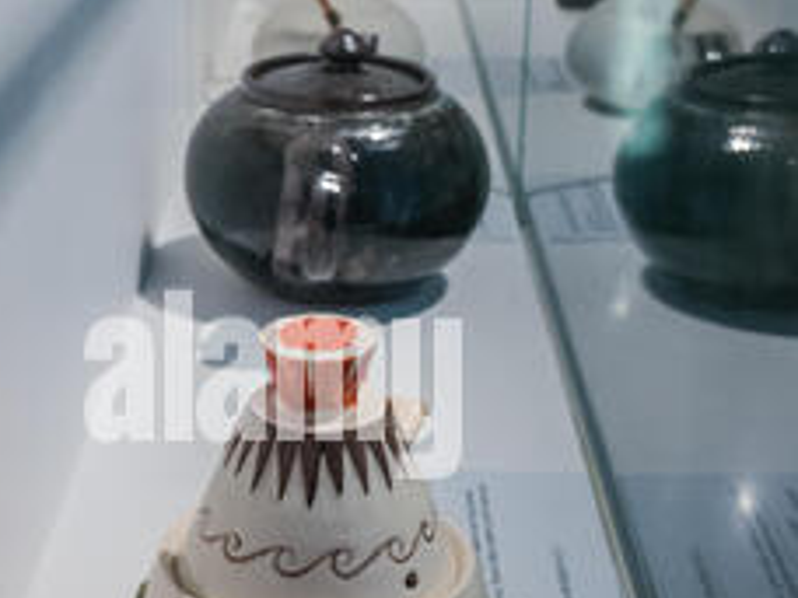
How far does the dark ceramic jar at x=337, y=176 lie from the point of view of this shot (cm)?

102.6 centimetres.

Compared to 9 centimetres, is the dark ceramic jar at x=337, y=176 wider?

Yes.

